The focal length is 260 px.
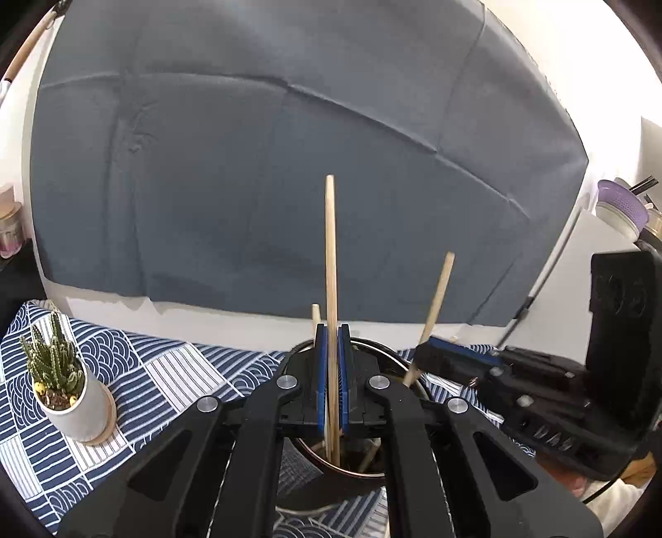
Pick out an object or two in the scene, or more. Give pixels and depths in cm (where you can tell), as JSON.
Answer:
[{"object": "white pot", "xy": [79, 410]}, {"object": "blue-and-white patterned cloth", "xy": [137, 373], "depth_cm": 21.3}, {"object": "loose short chopstick", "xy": [315, 317]}]

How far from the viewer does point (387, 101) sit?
24.5 cm

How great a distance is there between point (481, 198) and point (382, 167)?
199mm

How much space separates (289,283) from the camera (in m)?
0.35

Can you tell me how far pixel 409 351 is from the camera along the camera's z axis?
42.9 centimetres

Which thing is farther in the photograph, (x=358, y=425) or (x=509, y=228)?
(x=509, y=228)

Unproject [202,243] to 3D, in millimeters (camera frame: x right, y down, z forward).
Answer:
(-157, -32, 286)

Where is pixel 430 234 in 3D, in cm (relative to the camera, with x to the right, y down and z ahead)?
(15.6, -5.5, 37.0)

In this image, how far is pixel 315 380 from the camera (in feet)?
0.26

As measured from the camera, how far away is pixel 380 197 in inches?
12.42

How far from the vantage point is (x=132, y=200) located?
0.23 metres

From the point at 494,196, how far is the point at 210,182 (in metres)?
0.43

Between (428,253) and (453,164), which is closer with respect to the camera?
(453,164)

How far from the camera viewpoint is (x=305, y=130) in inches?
9.66

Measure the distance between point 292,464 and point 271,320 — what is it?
0.29 metres

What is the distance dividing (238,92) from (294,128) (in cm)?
7.5

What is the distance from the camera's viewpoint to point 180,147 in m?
0.22

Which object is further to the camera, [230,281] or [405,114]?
[230,281]
